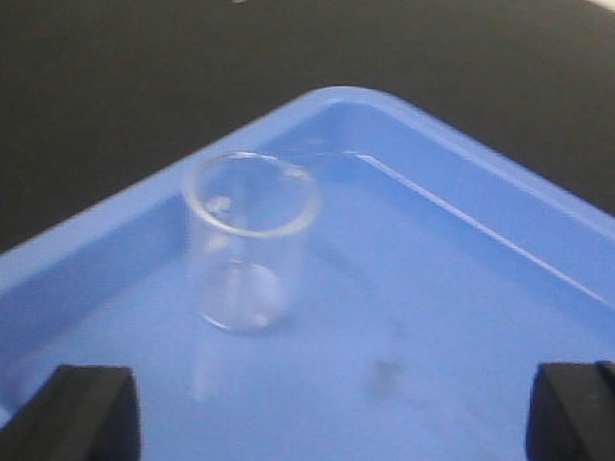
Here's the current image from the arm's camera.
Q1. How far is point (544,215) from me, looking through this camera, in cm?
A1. That's 32.6 cm.

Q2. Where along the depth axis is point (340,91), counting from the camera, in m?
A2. I'd say 0.366 m.

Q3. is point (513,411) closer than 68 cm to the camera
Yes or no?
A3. yes

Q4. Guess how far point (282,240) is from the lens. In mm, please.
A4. Depth: 271 mm.

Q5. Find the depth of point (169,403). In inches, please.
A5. About 10.1 in from the camera.

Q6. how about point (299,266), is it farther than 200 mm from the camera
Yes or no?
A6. yes

